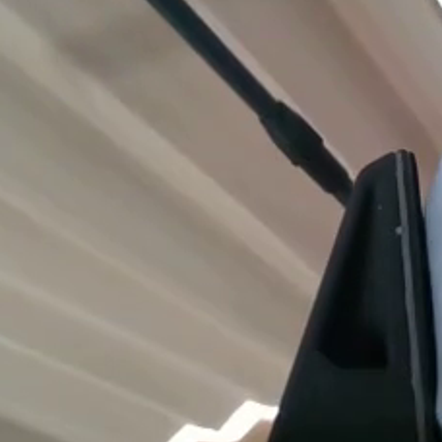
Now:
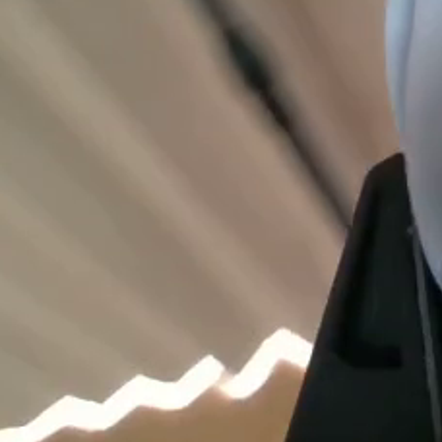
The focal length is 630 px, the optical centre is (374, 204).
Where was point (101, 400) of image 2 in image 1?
[217, 427]
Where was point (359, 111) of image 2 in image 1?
[416, 140]
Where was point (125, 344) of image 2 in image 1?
[232, 375]
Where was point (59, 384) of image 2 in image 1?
[180, 415]
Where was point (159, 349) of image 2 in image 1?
[266, 377]
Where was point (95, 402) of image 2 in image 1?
[212, 429]
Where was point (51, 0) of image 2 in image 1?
[124, 88]
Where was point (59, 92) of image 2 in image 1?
[142, 163]
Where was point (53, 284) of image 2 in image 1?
[162, 328]
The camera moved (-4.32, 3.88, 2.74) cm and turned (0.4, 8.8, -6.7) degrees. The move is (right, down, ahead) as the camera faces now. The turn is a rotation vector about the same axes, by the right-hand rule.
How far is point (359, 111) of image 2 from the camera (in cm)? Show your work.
In image 1: (416, 140)
Lens distortion: small
Corrected for the turn = (416, 140) rotated by (-0.4, -8.8, 6.7) degrees = (326, 144)
Shift in x = 326 - 359 = -33 px
Pixels from centre = 326 - 374 = -48 px
Depth = (focal length · move right - pixels from centre · move ahead) / shift = (630 · (-4.32) - (-48) · 2.74) / (-33) = (-2721.6 - (-131.52)) / (-33) = -2590.08 / (-33) = 78.5 cm
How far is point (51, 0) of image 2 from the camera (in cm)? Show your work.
In image 1: (124, 88)
Lens distortion: small
Corrected for the turn = (124, 88) rotated by (-0.4, -8.8, 6.7) degrees = (21, 47)
Shift in y = 47 - 0 = 47 px
Pixels from centre = 47 - 204 = -157 px
Depth = (focal length · move down - pixels from centre · move ahead) / shift = (630 · 3.88 - (-157) · 2.74) / 47 = (2444.4 - (-430.18)) / 47 = 2874.58 / 47 = 61.2 cm
